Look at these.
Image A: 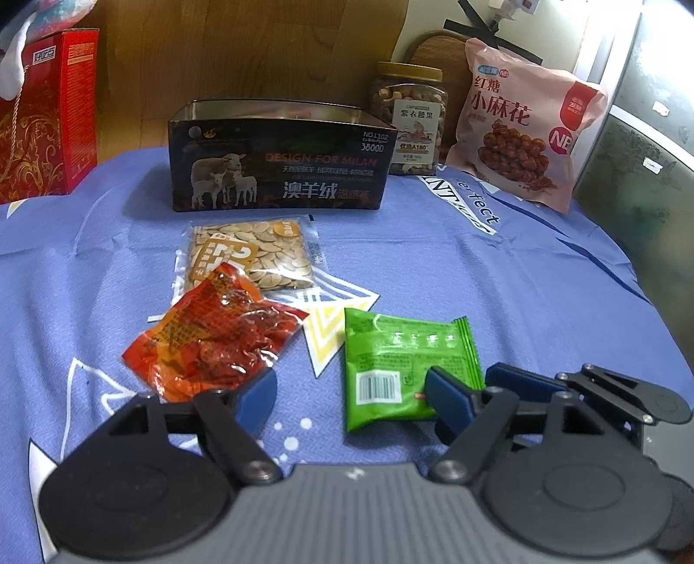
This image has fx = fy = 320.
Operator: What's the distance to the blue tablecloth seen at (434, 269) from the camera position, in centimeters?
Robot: 25.3 cm
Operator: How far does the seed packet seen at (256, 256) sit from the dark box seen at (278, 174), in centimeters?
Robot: 9.3 cm
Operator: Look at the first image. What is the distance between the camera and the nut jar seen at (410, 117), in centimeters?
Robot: 36.1 cm
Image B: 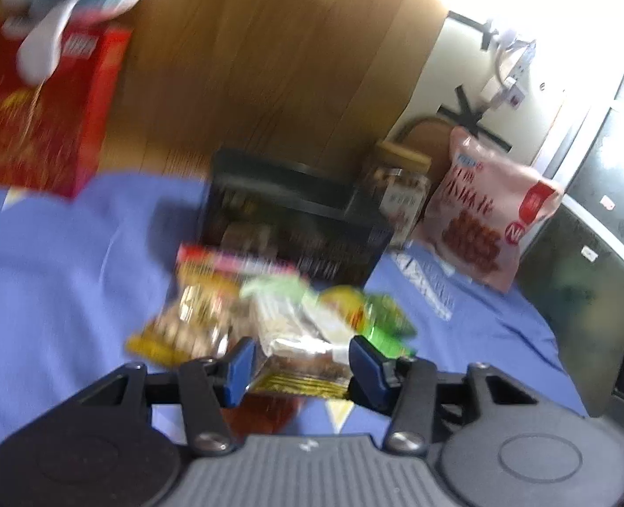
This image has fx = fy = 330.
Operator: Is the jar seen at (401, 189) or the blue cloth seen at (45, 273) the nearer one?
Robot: the blue cloth
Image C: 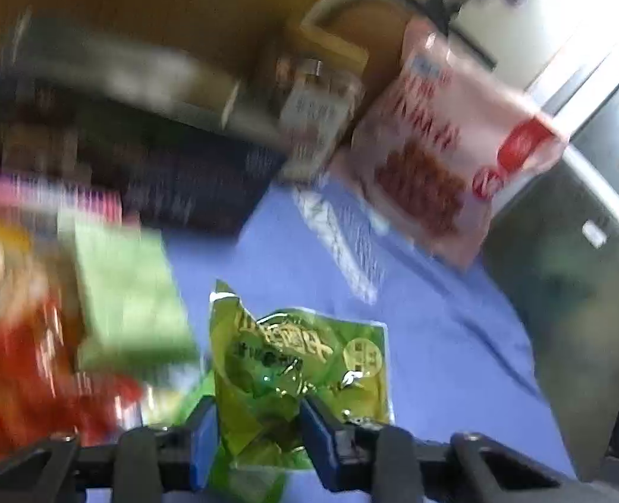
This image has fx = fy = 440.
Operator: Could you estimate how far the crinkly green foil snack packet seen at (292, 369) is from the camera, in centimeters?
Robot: 15.2 cm
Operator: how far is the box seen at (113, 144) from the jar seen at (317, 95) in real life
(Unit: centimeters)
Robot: 22.2 cm
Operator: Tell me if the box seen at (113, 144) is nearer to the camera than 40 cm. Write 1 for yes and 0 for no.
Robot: 1
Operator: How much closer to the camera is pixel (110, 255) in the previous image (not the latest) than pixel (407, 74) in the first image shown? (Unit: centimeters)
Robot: 7.7 cm
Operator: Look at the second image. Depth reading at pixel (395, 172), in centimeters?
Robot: 45.4 cm
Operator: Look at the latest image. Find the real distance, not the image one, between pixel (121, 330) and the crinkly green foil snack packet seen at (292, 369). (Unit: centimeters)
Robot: 8.0 cm
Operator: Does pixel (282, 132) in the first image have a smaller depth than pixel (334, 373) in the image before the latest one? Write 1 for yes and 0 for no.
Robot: 0
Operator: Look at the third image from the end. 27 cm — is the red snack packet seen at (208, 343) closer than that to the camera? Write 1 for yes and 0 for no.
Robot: 1
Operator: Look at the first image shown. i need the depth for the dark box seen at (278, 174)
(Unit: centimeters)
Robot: 26.1 cm
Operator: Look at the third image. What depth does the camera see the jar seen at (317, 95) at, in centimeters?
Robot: 40.0 cm
